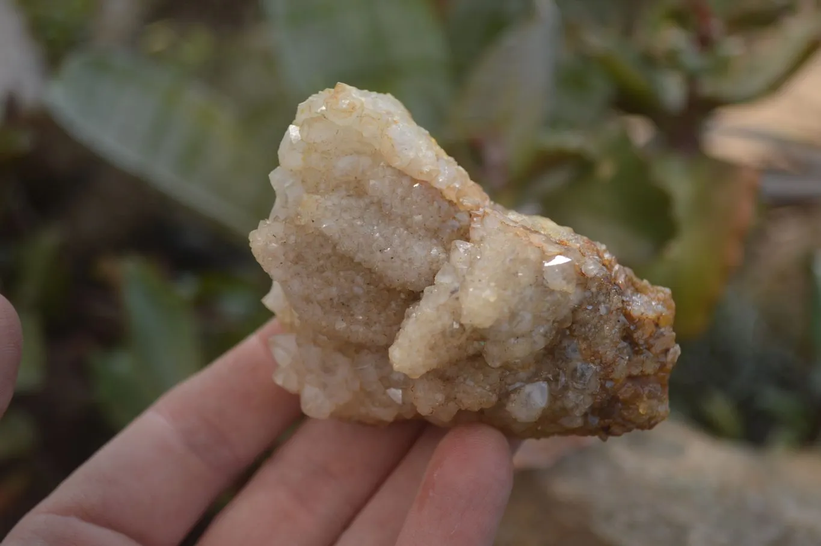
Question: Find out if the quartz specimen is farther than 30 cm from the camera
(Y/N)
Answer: N

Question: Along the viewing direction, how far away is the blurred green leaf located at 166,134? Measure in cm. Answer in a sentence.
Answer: The camera depth at the blurred green leaf located at 166,134 is 35.6 cm.

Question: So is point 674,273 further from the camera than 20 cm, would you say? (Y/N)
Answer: Y

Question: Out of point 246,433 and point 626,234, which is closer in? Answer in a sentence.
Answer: Of point 246,433 and point 626,234, the camera is closer to point 246,433.

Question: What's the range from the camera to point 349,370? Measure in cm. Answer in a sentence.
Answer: Relative to the camera, point 349,370 sits at a depth of 26.3 cm.

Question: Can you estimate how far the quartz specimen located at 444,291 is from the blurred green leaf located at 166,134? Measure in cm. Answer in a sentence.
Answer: The distance separating the blurred green leaf located at 166,134 and the quartz specimen located at 444,291 is roughly 15.0 cm.

